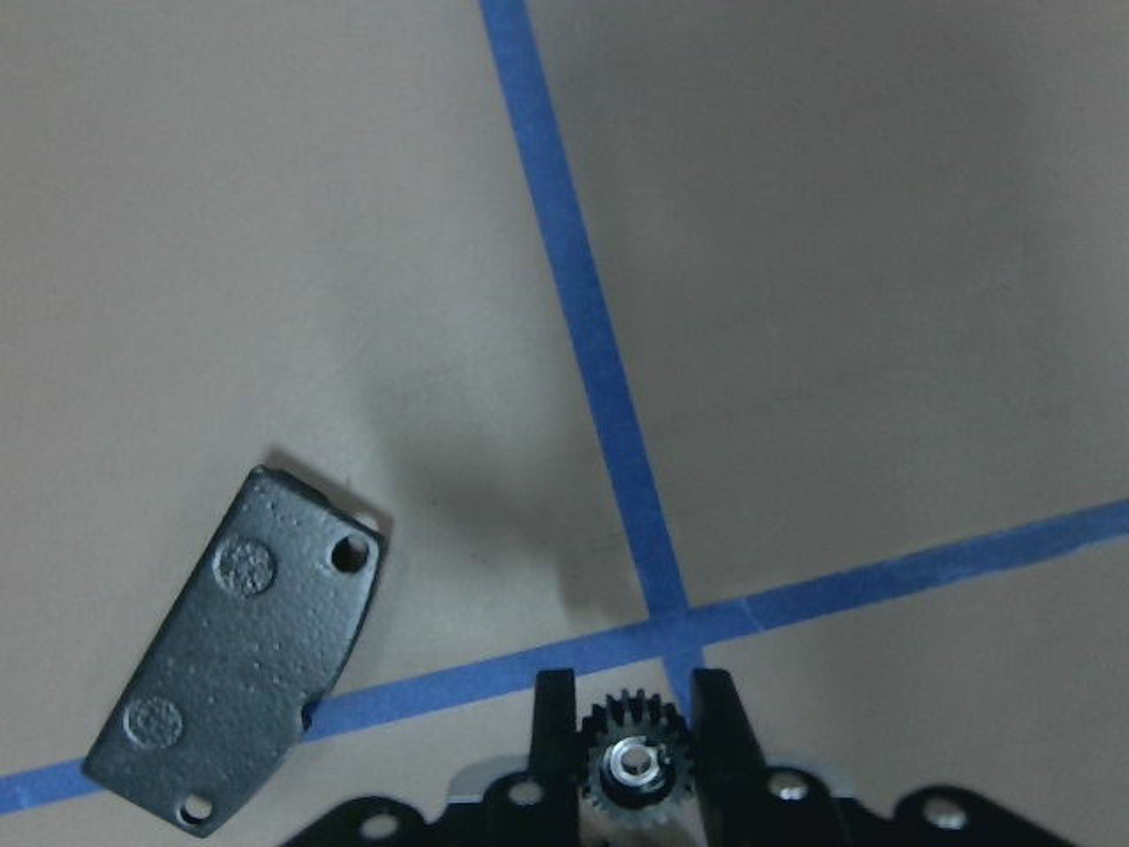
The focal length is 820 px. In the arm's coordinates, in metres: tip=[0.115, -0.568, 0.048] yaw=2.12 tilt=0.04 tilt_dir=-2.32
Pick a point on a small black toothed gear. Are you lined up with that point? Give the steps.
Small black toothed gear: at (637, 736)
Going straight down, the gripper lands at: (632, 720)
Gap right in the picture ≈ 0.001 m
Gap up in the picture ≈ 0.001 m
Picture right, in the arm's axes = (cos(yaw), sin(yaw)) = (cos(2.12), sin(2.12)) = (-0.522, 0.853)
Picture up, in the arm's axes = (-sin(yaw), cos(yaw)) = (-0.853, -0.522)
Move = gap right * picture right + gap up * picture up = 0.001 * (-0.522, 0.853) + 0.001 * (-0.853, -0.522) = (-0.001, 0.000) m
New position = tip + move = (0.115, -0.568) + (-0.001, 0.000) = (0.114, -0.568) m
Distance to move = sqrt((-0.001)^2 + 0.000^2) = 0.001 m
Lined up (within 0.02 m)? 0.001 < 0.02, so yes
